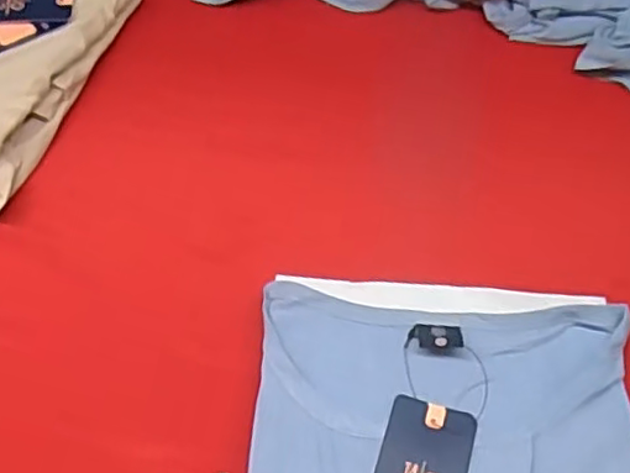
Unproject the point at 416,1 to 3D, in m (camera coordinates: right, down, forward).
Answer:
(0.084, -0.195, 0.615)

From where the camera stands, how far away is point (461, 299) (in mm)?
453

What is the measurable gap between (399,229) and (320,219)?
0.191ft

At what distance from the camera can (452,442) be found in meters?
0.39

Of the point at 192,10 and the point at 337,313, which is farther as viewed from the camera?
the point at 192,10

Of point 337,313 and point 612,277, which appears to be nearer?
point 337,313

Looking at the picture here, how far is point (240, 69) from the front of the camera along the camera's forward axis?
0.60 m

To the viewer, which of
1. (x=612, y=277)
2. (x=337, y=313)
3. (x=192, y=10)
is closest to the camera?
(x=337, y=313)

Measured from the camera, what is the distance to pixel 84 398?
47.9 centimetres

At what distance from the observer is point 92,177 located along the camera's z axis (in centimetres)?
53.9

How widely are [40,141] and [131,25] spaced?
131 mm

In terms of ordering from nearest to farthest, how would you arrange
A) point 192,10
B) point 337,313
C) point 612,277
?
point 337,313
point 612,277
point 192,10

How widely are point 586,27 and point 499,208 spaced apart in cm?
16.3

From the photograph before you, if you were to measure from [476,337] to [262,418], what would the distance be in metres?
0.13

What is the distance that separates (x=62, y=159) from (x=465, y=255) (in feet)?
1.00

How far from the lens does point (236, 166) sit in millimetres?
554

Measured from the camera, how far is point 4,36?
568 mm

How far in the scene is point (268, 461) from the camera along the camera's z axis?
0.39 meters

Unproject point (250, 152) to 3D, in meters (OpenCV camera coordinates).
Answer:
(-0.050, -0.064, 0.561)

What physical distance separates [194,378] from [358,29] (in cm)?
32.3

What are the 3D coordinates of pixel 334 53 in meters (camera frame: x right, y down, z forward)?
(0.015, -0.151, 0.609)

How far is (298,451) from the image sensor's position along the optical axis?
39.3 cm
